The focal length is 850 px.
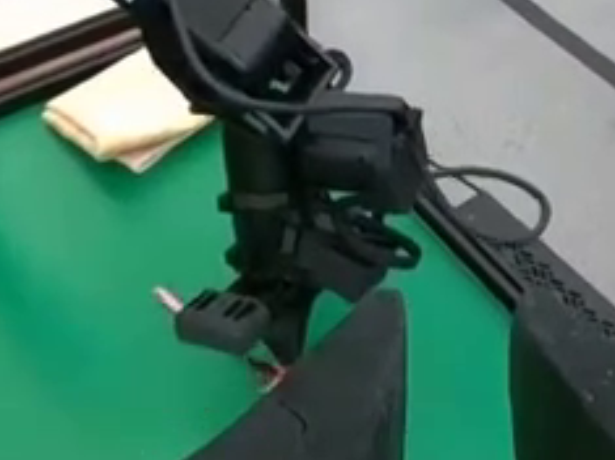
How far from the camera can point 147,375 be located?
65.8 centimetres

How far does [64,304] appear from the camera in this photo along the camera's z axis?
69.9cm

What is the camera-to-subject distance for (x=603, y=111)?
6.694 ft

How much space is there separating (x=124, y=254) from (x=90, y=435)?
161 millimetres

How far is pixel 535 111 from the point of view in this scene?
2048mm

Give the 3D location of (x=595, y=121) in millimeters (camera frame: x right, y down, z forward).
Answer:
(708, -266, 2014)

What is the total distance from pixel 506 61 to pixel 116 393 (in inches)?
68.91

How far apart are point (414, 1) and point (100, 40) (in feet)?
5.292

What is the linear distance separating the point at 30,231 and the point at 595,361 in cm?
71.7

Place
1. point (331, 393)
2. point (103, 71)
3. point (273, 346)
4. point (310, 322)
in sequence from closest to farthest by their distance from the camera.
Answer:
point (331, 393) < point (273, 346) < point (310, 322) < point (103, 71)

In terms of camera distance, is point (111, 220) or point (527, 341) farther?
point (111, 220)

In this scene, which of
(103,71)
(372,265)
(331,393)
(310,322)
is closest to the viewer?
(331,393)

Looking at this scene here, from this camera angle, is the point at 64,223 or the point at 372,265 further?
the point at 64,223

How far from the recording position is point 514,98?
207.8 cm

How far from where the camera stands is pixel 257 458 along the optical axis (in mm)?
64

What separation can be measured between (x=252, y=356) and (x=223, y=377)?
0.086 feet

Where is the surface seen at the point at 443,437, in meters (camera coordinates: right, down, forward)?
(0.100, 0.150, 0.617)

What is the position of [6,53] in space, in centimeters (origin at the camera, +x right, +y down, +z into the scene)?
(-30.4, -18.0, 87.3)

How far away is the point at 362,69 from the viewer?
2170 mm

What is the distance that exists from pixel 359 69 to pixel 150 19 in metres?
1.714

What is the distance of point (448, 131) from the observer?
2012mm

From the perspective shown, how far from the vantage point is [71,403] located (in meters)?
0.645
